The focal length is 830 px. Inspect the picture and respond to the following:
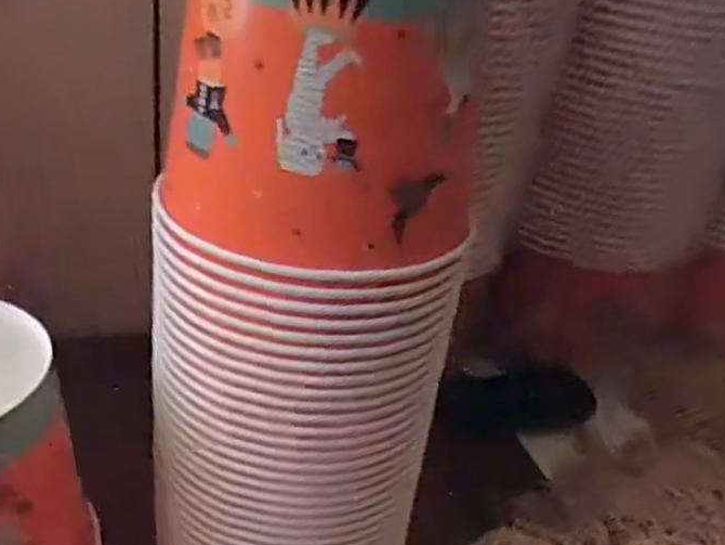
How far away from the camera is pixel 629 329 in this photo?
689mm

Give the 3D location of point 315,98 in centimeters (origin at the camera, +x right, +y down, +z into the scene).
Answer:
(-2.0, -7.0, 33.8)

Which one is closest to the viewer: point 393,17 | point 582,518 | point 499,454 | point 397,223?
point 393,17

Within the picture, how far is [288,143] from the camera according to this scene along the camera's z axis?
346 mm

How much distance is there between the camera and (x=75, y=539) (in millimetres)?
432

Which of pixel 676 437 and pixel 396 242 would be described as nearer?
pixel 396 242

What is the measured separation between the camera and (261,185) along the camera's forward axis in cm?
35.7

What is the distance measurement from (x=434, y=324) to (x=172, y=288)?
13.9cm

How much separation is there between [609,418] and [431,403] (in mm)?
268

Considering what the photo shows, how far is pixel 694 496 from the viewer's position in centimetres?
56.8

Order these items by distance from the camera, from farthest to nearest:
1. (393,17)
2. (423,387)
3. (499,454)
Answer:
(499,454) → (423,387) → (393,17)

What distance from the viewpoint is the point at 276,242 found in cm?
36.9

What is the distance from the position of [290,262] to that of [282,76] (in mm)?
82

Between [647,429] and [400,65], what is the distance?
42.6 centimetres

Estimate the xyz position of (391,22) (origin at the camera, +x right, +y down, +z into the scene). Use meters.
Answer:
(0.010, -0.096, 0.328)

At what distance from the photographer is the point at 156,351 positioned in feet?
1.474

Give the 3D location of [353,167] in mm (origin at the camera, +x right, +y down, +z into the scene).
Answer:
(-4, -43, 349)

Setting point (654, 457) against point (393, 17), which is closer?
point (393, 17)

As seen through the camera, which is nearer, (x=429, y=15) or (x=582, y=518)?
(x=429, y=15)

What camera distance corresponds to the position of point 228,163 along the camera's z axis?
0.360 meters

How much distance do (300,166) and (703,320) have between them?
42.8 centimetres

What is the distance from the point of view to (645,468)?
1.997 feet

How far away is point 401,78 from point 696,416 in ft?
1.411
